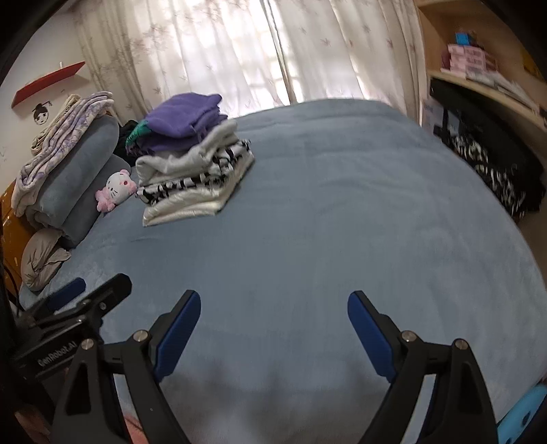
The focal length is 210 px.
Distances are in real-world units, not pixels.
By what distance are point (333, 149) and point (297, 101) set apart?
841 mm

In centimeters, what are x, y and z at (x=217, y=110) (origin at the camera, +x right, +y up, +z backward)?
(-16.0, 35.7, -51.0)

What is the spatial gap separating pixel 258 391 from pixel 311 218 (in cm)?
32.2

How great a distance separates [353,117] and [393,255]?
0.778 meters

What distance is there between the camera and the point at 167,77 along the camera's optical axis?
1.006 m

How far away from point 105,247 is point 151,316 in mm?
418

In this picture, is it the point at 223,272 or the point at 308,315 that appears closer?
the point at 308,315

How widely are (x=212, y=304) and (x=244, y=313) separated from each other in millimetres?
61

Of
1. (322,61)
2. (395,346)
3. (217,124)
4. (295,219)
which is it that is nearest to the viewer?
(395,346)

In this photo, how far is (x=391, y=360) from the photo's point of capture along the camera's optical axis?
0.061 m

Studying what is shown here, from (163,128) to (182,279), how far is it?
13.29 inches

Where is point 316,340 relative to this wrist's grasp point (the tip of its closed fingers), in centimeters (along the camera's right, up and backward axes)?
(5.4, -10.0, -11.5)

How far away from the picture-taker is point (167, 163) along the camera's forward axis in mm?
442

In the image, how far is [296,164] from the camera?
0.584m

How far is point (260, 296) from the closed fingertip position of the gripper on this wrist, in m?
0.199

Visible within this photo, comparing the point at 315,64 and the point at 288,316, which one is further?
the point at 315,64

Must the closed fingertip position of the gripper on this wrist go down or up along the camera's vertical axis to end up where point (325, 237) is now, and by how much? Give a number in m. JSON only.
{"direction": "up", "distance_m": 0.032}

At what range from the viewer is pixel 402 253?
1.019ft

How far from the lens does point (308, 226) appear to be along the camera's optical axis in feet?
1.307

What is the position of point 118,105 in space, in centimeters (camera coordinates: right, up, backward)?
(-122.7, 102.6, -107.6)

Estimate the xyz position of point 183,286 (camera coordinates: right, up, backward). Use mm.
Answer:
(-169, -98, -362)

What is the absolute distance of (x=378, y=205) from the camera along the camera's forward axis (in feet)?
1.328

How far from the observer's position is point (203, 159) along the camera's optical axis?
1.424ft

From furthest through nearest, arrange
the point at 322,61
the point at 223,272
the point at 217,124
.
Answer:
the point at 322,61
the point at 217,124
the point at 223,272

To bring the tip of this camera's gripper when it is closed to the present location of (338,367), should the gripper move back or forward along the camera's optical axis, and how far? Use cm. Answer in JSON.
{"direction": "forward", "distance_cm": 8.1}

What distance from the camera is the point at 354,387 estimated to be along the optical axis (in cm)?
18.4

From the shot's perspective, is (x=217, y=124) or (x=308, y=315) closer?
(x=308, y=315)
